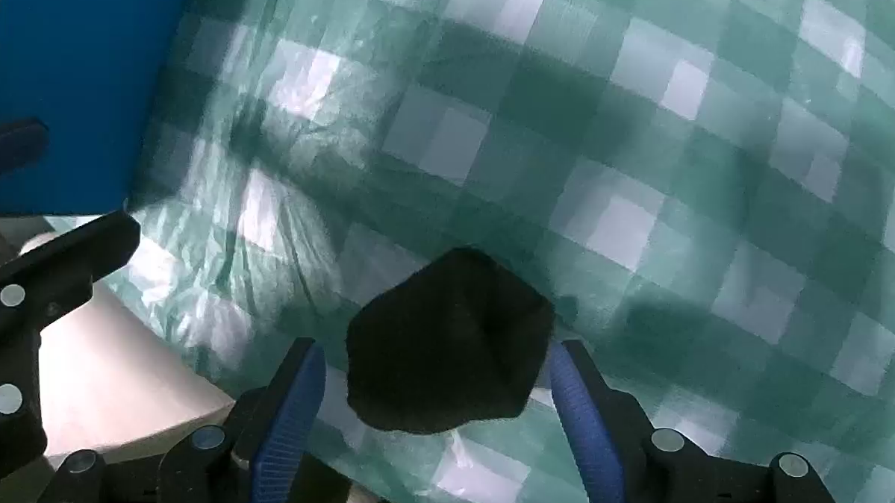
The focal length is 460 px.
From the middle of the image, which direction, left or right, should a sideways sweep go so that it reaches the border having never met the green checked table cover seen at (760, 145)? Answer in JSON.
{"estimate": "left"}
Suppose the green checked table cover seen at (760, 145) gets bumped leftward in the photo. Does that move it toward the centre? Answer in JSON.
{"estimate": "yes"}
